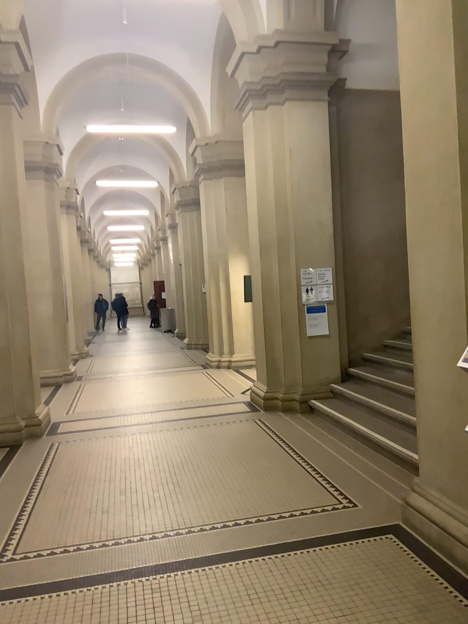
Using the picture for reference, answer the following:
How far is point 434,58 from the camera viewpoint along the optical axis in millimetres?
2859

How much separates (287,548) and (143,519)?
1093 millimetres

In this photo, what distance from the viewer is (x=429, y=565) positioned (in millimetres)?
2854

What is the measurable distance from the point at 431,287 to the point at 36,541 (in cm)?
300

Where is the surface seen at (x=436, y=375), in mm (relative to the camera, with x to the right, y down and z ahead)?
(1221, 421, 3105)

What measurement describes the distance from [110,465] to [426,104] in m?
3.91

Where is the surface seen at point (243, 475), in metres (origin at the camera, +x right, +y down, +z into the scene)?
(0.09, 1.45, 4.40)

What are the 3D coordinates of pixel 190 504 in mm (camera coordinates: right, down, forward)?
(-319, 1486, 3855)

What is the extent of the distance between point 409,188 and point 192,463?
10.1 ft

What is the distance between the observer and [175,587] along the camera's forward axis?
2768 mm

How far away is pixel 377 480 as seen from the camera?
161 inches

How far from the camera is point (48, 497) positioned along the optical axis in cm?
412

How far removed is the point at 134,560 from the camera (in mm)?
3086

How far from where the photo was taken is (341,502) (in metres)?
3.74

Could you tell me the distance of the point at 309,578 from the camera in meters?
2.80

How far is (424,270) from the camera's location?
10.2ft
